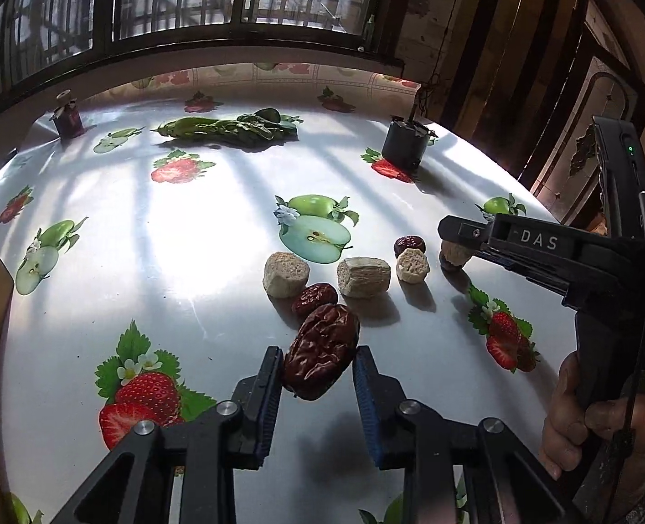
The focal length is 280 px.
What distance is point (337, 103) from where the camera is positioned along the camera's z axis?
0.513 m

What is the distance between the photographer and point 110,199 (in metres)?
0.222

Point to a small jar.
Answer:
(67, 120)

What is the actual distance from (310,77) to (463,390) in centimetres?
58.2

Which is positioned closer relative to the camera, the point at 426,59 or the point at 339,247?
the point at 339,247

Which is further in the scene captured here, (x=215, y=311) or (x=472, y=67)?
(x=472, y=67)

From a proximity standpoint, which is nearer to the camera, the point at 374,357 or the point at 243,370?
the point at 243,370

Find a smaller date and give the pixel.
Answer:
(315, 297)

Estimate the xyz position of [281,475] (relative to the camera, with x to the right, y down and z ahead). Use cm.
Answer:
(-2.0, 10.5, 10.8)

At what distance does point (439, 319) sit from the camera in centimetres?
19.3

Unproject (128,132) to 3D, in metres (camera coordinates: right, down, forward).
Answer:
(-0.313, -0.218, 0.340)

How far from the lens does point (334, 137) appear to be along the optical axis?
388mm

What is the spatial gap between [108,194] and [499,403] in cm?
39.9

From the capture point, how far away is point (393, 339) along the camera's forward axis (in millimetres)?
175

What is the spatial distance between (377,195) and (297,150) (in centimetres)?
12.2

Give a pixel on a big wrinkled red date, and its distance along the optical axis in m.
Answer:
(322, 351), 0.112 m

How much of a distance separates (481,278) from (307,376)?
0.205 meters

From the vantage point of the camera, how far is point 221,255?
0.649ft

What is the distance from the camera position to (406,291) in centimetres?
20.6

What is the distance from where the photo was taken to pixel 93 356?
0.406ft
